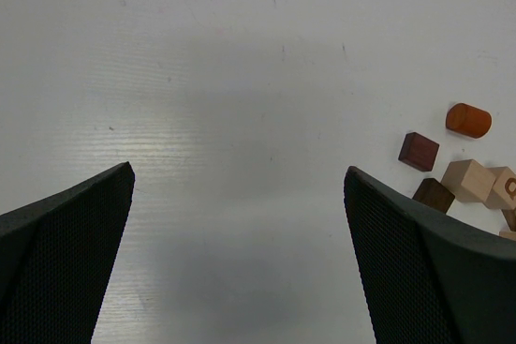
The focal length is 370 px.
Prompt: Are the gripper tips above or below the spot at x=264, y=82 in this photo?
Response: Below.

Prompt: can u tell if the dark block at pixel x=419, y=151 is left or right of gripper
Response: right

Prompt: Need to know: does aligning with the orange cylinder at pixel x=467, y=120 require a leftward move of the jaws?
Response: No.

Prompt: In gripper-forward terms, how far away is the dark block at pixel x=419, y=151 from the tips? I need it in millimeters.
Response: 125

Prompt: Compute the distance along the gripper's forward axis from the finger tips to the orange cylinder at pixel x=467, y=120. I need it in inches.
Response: 5.9

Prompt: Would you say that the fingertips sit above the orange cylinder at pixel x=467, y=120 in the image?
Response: No.

